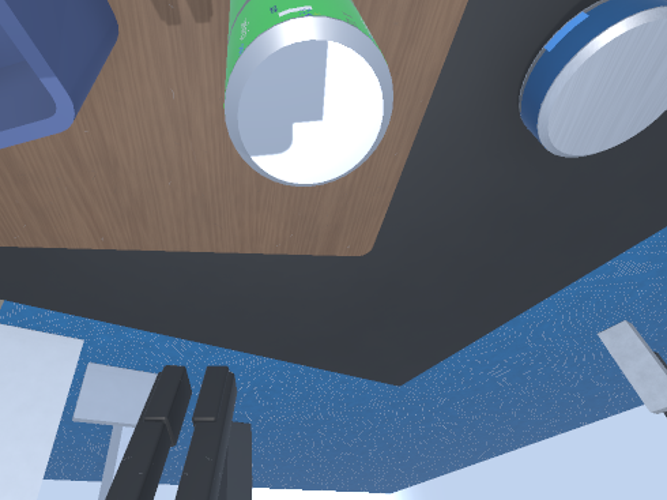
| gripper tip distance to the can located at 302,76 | 9.6 centimeters |
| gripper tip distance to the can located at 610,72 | 27.2 centimeters |
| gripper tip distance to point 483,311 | 42.1 centimeters |
